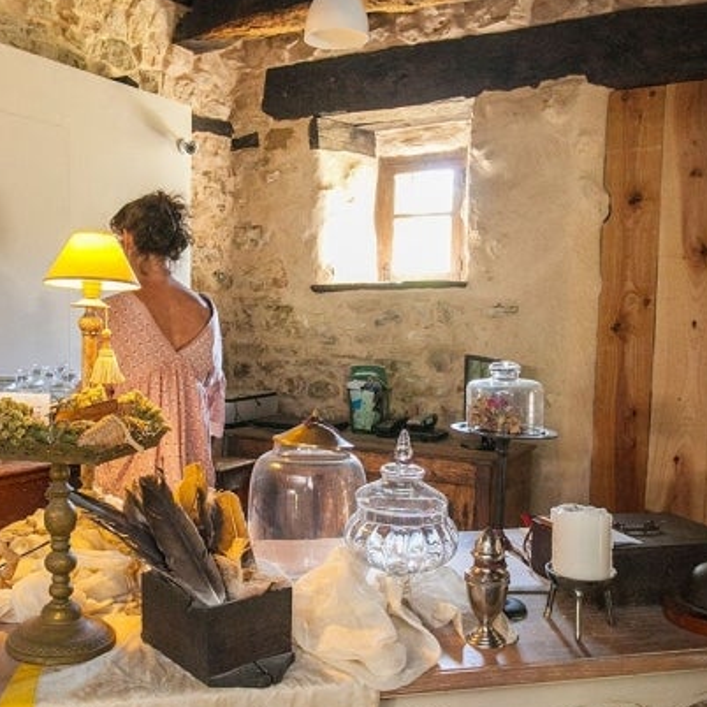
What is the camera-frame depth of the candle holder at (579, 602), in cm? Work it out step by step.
Edges: (545, 565), (612, 624)
Actual size across the view ≈ 18.9 cm
Apparent size = √((612 − 545)² + (624 − 565)²) = 89 px
Focal length ≈ 780 px
Distance = focal length × actual size ÷ apparent size = 780 × 18.9 ÷ 89 = 165.6 cm
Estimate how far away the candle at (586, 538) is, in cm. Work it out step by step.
Edges: (582, 504), (582, 582)
Actual size across the view ≈ 16.0 cm
Apparent size = 582 − 504 = 78 px
Distance = focal length × actual size ÷ apparent size = 780 × 16.0 ÷ 78 = 160.0 cm
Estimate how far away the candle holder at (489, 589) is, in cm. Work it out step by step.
Edges: (486, 529), (486, 650)
Actual size across the view ≈ 25.1 cm
Apparent size = 650 − 529 = 121 px
Distance = focal length × actual size ÷ apparent size = 780 × 25.1 ÷ 121 = 161.8 cm
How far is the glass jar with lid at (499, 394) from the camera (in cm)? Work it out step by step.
Edges: (464, 398), (544, 398)
Actual size across the view ≈ 20.9 cm
Apparent size = 544 − 464 = 80 px
Distance = focal length × actual size ÷ apparent size = 780 × 20.9 ÷ 80 = 203.8 cm
